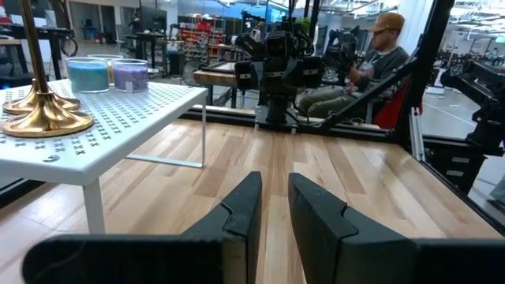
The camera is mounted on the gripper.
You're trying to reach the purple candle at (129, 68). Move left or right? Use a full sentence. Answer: In this image, the purple candle at (129, 68) sits on the gripper's left.
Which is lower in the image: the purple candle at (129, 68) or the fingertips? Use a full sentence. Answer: In the image, the fingertips appear lower than the purple candle at (129, 68).
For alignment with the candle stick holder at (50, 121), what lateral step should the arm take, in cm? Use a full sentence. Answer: The arm's lateral step to align the jaws with the candle stick holder at (50, 121) is 19.3 cm left.
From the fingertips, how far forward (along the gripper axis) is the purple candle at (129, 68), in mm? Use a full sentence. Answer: The axial distance from the jaws to the purple candle at (129, 68) is 304 mm.
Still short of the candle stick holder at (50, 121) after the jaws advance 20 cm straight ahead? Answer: no
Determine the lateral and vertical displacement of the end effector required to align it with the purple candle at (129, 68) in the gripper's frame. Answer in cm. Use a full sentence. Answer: Aligning the claw with the purple candle at (129, 68) in the tool frame takes 20.1 cm left and 3.3 cm up.
